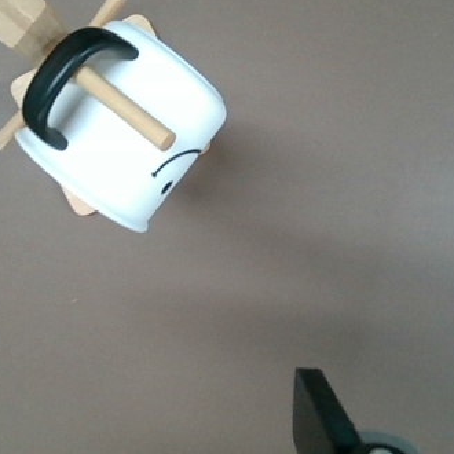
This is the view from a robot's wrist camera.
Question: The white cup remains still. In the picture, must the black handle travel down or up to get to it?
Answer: down

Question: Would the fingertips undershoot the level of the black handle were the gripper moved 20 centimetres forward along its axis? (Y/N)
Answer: N

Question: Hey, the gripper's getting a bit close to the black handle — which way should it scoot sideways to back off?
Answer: right

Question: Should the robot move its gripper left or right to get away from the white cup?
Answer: right

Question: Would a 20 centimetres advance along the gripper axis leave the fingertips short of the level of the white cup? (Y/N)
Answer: N

